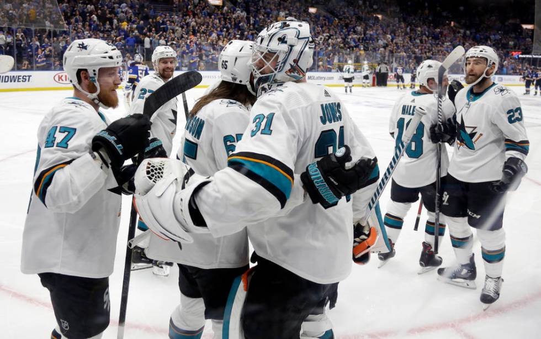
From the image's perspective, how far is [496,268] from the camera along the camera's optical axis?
3.08 m

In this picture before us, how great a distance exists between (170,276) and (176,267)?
0.16 metres

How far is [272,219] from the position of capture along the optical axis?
1.48 meters

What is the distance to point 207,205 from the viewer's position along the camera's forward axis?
1.10 m

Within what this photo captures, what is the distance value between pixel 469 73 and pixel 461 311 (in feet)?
5.27

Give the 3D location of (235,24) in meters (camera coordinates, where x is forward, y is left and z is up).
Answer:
(22.20, 1.64, 6.88)

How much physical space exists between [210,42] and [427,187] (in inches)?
635

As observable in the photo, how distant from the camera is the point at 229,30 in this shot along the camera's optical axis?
71.0 feet

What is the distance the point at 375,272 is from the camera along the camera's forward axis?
3.47m

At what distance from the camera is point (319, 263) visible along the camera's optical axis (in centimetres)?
144

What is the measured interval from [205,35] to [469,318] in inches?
746

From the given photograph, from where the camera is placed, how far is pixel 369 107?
12672 mm

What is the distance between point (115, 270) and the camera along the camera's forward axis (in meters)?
3.33

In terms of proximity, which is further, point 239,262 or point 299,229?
point 239,262

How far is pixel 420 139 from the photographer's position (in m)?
3.49

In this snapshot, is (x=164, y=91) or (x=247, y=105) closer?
(x=164, y=91)

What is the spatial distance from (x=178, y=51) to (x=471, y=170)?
47.6ft

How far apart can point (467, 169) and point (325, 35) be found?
23041mm

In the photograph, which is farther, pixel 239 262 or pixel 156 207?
pixel 239 262

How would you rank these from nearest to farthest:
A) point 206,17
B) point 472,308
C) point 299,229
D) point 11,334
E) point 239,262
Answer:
point 299,229
point 239,262
point 11,334
point 472,308
point 206,17

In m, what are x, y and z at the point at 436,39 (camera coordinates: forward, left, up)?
(30.27, -10.74, 8.41)

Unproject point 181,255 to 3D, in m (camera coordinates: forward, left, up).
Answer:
(1.82, 0.35, -0.33)

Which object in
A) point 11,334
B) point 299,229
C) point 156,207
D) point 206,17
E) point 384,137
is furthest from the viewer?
point 206,17
